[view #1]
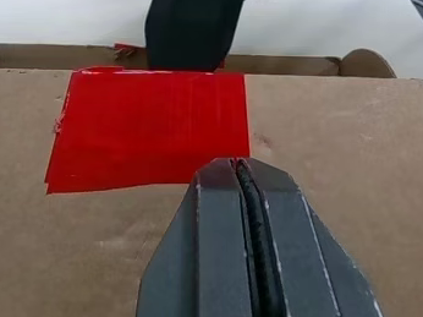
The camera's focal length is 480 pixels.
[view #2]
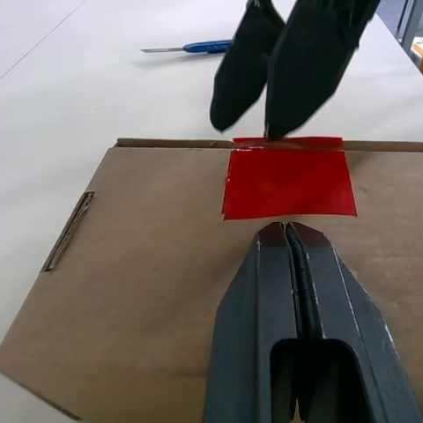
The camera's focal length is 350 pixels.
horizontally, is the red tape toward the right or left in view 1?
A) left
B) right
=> A
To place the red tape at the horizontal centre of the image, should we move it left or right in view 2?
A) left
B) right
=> A
